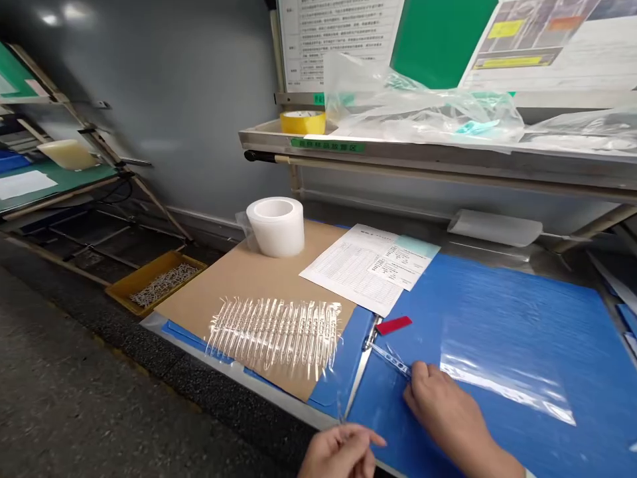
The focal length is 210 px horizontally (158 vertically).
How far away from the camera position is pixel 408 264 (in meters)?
0.524

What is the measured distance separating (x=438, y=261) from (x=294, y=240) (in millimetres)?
363

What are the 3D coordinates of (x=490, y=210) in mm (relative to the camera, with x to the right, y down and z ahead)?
(460, -103, 608)

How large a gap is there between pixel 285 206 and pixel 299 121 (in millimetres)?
219

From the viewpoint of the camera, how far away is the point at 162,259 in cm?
143.2

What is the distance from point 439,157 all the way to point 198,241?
5.763 feet

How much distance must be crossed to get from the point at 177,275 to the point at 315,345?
1.539 metres

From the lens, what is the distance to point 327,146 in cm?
38.4

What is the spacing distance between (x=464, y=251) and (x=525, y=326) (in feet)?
0.804

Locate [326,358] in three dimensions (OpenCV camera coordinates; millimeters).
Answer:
(12, 262, 346)

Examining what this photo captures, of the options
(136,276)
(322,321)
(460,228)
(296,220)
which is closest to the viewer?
(322,321)

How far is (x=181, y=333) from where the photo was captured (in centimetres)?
37.4

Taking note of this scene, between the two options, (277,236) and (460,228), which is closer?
(277,236)

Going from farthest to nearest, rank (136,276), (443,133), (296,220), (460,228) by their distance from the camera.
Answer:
(136,276) > (460,228) > (296,220) > (443,133)

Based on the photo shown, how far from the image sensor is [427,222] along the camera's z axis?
0.677m

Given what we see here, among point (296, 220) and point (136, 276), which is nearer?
point (296, 220)

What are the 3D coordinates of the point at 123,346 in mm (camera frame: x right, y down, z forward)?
(-1147, 841, 1116)

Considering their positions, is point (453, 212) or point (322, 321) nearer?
point (322, 321)

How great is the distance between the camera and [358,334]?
382 mm

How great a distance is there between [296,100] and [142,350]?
66.75 inches

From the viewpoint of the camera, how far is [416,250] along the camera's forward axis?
56.8 centimetres

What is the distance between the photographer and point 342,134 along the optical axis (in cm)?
46.1

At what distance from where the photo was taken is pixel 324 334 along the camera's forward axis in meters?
0.373
